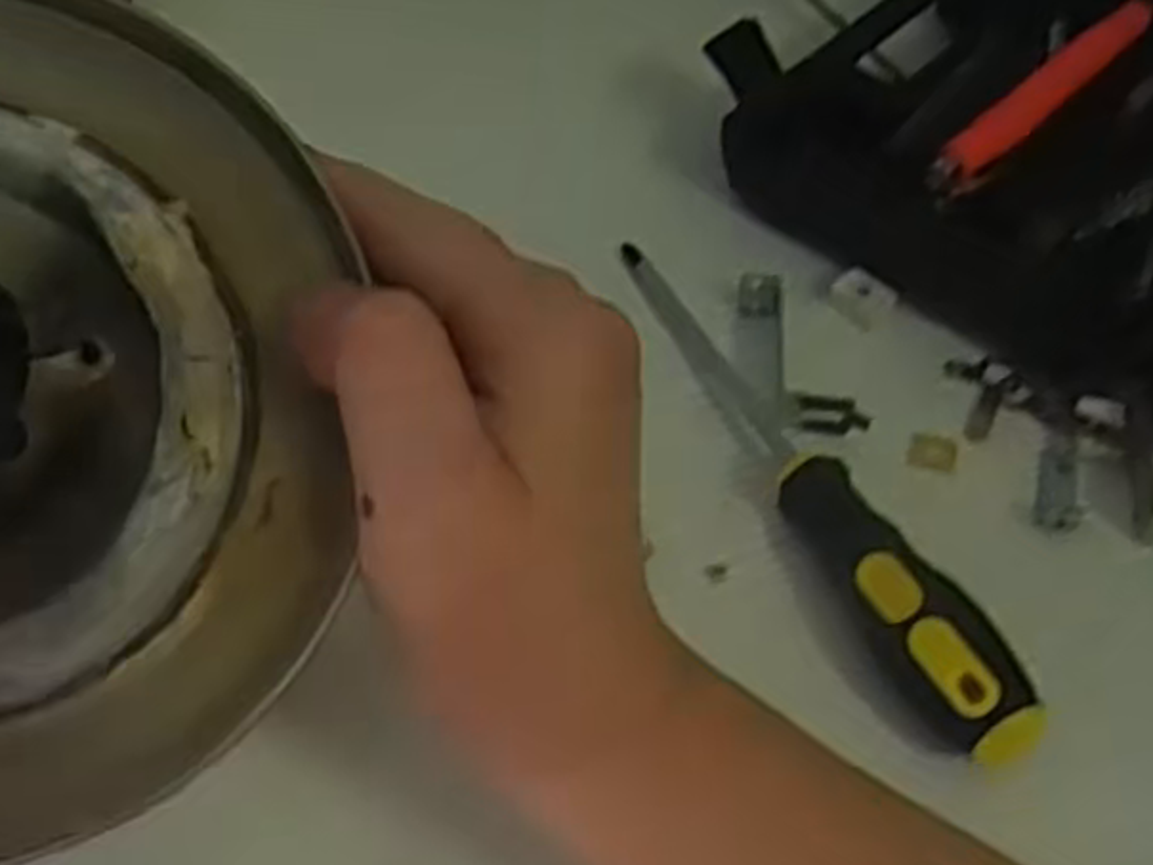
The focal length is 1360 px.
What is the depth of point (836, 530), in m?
0.39
